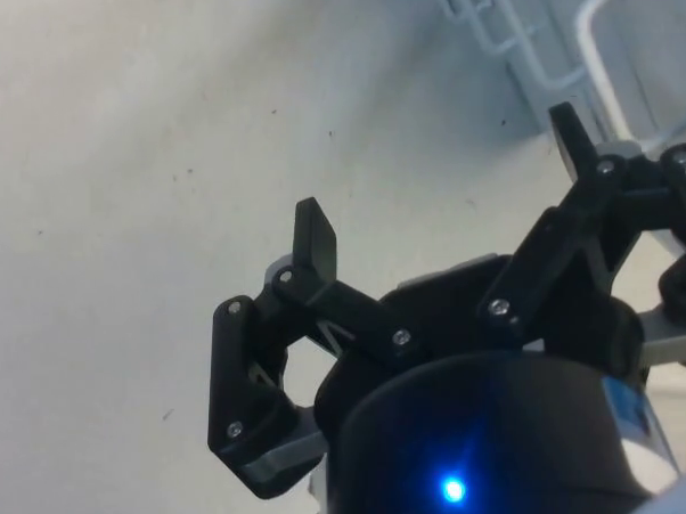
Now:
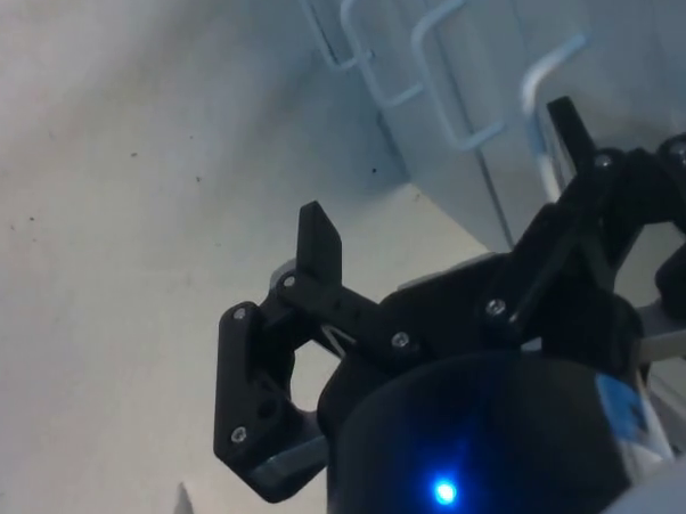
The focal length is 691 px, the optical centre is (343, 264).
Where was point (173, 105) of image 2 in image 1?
[306, 64]
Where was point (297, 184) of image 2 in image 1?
[424, 137]
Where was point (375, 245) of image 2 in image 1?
[505, 199]
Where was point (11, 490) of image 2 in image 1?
[175, 409]
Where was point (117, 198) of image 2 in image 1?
[258, 153]
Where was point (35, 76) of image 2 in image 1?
[188, 43]
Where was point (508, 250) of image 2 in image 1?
hidden
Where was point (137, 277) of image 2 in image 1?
[276, 225]
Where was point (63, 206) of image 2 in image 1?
[213, 160]
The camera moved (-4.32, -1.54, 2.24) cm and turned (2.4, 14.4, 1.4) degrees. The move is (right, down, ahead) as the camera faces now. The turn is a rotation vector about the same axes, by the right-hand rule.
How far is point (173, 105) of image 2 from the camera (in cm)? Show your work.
Match in image 1: (306, 64)
Lens distortion: small
Corrected for the turn = (306, 64) rotated by (-2.4, -14.4, -1.4) degrees = (122, 90)
Parallax in x = 122 - 173 = -51 px
Pixels from centre = 122 - 343 = -221 px
Depth = (focal length * move right - pixels from centre * move ahead) / parallax = (691 * (-4.32) - (-221) * 2.24) / (-51) = (-2985.12 - (-495.04)) / (-51) = -2490.08 / (-51) = 48.8 cm
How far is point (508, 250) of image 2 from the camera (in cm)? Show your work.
Match in image 1: hidden, so can't triangulate
Depth: about 43.0 cm
